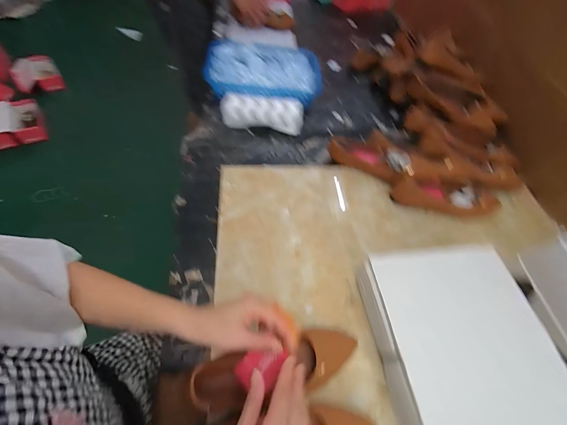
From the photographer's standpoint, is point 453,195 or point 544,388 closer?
point 544,388

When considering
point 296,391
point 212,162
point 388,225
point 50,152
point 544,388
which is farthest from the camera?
point 50,152

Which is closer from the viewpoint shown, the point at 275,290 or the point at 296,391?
the point at 296,391

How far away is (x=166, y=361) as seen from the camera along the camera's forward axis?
0.416 metres

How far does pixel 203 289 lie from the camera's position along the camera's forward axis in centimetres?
48.0

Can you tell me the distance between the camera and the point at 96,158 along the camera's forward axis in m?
1.441

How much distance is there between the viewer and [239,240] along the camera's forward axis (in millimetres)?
517

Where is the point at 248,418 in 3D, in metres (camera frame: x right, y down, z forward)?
(-0.038, 0.220, 0.275)

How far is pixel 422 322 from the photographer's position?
0.484m

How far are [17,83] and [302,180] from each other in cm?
208.0

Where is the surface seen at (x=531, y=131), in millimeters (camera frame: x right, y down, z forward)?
(822, -269, 854)

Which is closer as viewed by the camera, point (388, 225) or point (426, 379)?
point (426, 379)

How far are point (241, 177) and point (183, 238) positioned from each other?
18.3cm

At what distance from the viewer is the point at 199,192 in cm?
60.0

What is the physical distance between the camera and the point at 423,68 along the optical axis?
78.8cm

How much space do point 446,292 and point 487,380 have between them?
141 millimetres

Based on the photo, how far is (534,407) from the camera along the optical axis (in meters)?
0.371

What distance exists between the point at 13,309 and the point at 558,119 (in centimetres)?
131.5

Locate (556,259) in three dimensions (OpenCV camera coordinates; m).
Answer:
(0.494, 0.086, 0.466)

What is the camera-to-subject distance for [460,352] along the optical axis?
0.444 meters

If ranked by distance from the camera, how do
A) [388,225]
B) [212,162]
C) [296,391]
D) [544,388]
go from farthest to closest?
[212,162]
[388,225]
[544,388]
[296,391]

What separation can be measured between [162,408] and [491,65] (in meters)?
1.208

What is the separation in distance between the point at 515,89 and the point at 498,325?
0.801 m
